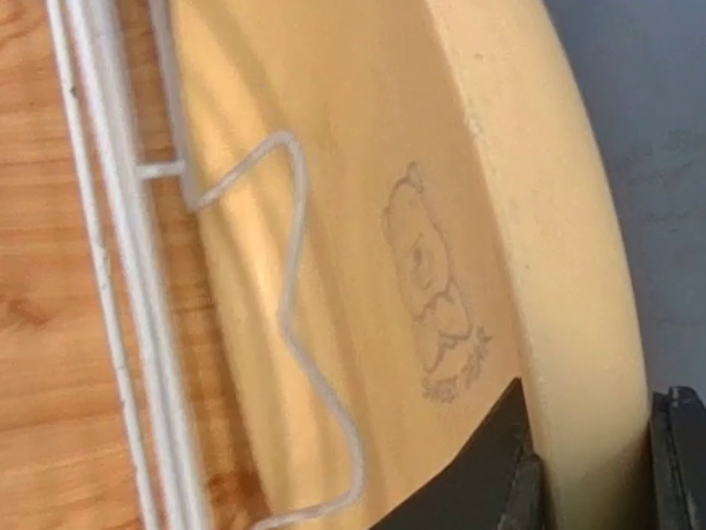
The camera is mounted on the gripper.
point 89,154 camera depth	30.5 centimeters
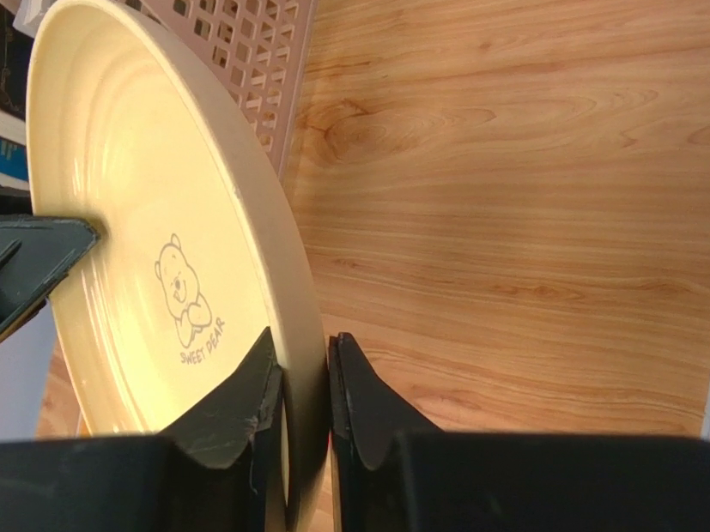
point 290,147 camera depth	49.7 centimeters
